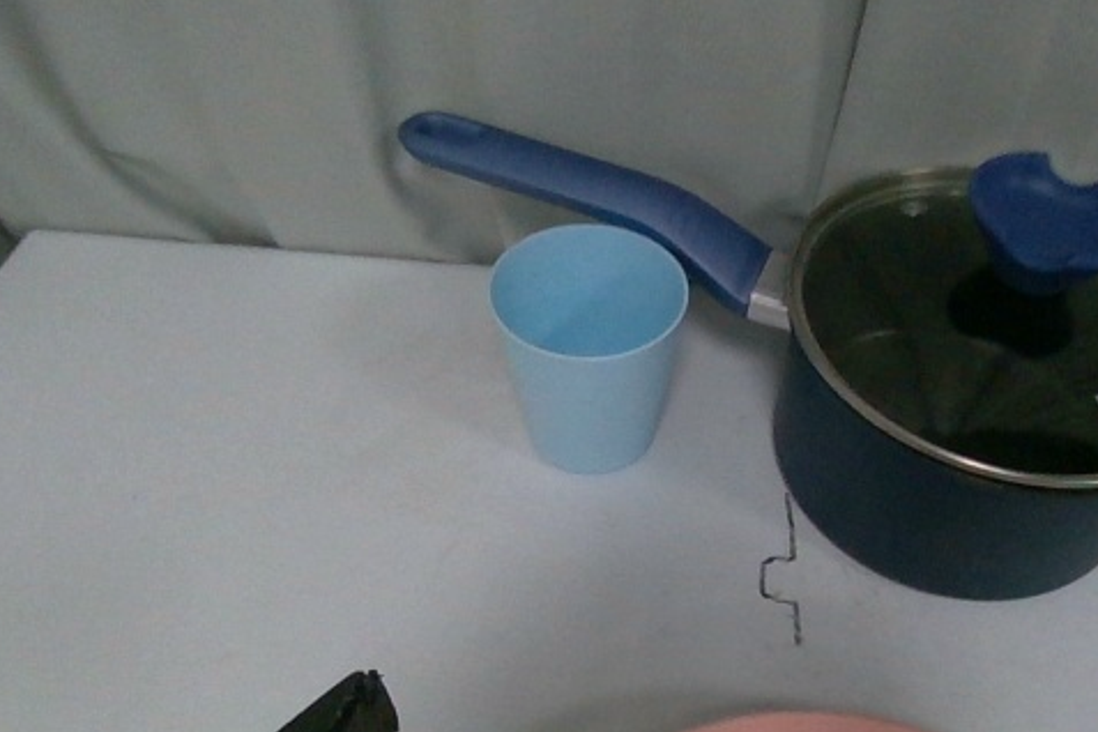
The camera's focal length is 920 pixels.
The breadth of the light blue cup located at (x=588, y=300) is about 2.7 in.
